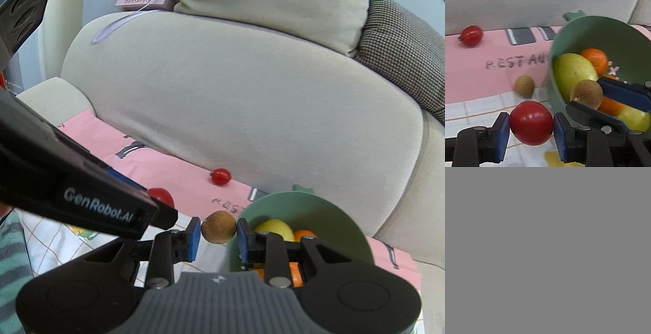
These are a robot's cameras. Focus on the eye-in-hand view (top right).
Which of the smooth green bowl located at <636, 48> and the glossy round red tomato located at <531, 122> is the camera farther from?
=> The smooth green bowl
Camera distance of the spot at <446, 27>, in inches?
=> 12.0 inches
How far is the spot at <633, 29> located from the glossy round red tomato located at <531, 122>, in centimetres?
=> 24.5 centimetres
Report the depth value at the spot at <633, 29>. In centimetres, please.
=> 31.5 centimetres
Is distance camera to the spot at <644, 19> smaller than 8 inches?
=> No
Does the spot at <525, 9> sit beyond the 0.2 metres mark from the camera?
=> Yes
